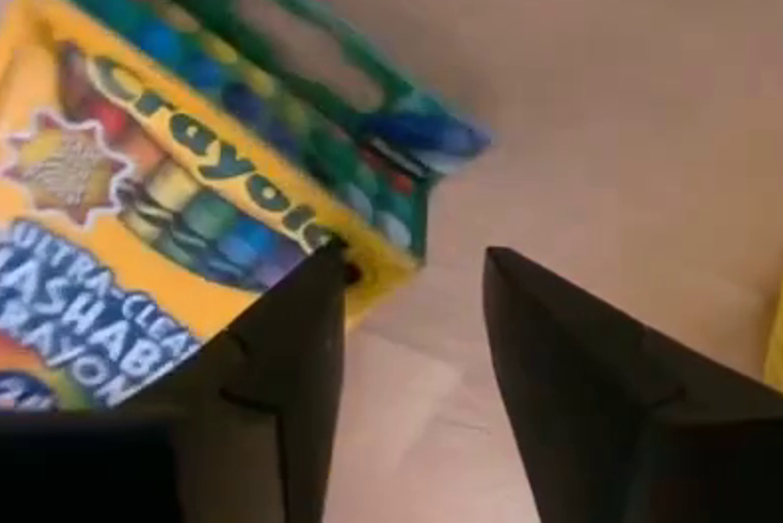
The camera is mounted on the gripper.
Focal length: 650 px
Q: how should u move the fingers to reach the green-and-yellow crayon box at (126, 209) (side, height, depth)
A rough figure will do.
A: Left: 50 millimeters, up: 11 millimeters and forward: 2 millimeters.
